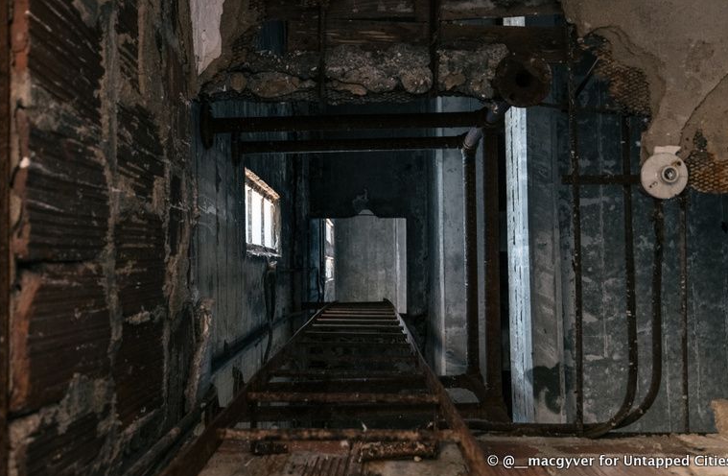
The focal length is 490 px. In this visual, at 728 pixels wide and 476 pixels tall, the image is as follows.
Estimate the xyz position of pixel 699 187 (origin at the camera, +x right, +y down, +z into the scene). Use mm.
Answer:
(1715, -257, 2479)

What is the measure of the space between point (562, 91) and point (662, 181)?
2039 millimetres

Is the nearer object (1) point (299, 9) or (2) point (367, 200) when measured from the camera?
(1) point (299, 9)

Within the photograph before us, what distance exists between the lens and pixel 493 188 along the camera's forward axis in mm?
3308

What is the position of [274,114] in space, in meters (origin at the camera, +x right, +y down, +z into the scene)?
(-1.05, -1.45, 5.75)

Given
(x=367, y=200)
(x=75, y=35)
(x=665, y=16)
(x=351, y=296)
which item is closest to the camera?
(x=75, y=35)

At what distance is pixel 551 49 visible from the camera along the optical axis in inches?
101

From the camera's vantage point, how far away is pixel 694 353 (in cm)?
412

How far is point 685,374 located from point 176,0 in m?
2.90

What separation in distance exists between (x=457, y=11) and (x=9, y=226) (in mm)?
2232

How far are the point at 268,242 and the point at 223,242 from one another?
238cm

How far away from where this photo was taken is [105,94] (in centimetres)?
153

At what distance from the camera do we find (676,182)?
2.46 meters

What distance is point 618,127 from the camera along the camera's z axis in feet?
13.7

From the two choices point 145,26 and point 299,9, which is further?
point 299,9

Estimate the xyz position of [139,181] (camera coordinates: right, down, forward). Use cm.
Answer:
(-81, -20, 177)

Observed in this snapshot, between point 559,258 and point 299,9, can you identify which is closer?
point 299,9

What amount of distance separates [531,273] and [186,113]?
9.97 feet

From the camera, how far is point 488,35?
2550 mm

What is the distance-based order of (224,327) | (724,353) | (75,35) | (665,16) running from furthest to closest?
(724,353) → (224,327) → (665,16) → (75,35)

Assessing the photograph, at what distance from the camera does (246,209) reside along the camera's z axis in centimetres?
444

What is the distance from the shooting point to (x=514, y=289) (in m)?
4.68

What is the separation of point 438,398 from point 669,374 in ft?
9.91
